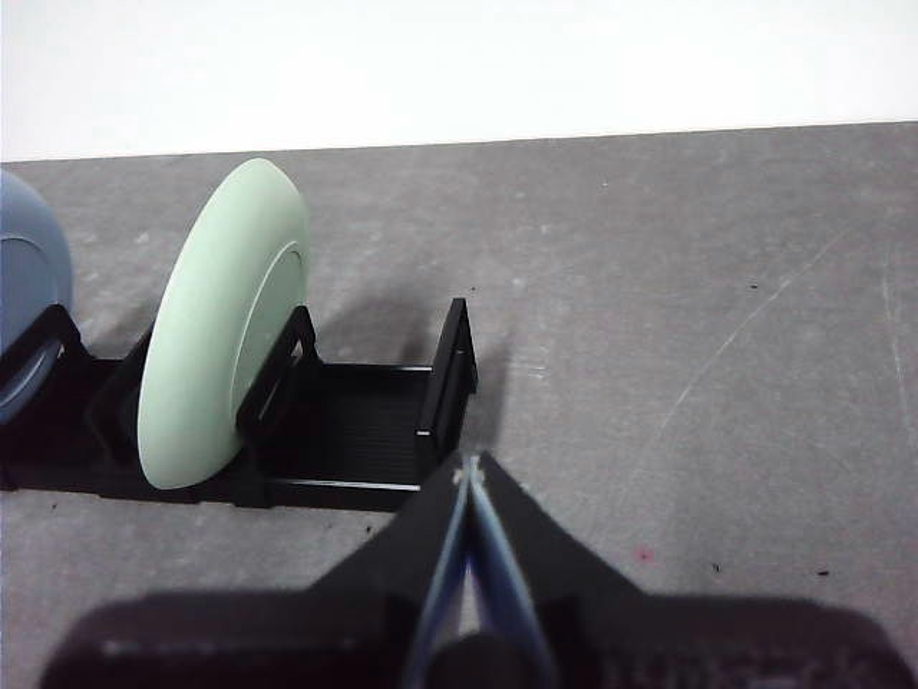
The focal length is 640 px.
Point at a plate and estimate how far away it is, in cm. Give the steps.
Position in the image: (237, 280)
Opposite edges: (152, 483), (285, 177)
Size in the image = √((285 - 152)² + (483 - 177)²) = 334 px
Real size ≈ 17.9 cm
Depth = focal length × real size / size in the image = 640 × 17.9 / 334 = 34.3 cm
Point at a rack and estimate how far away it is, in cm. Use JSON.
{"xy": [349, 437], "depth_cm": 44.0}
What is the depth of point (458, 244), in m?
0.61
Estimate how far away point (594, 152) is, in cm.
72.0
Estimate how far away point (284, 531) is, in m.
0.40
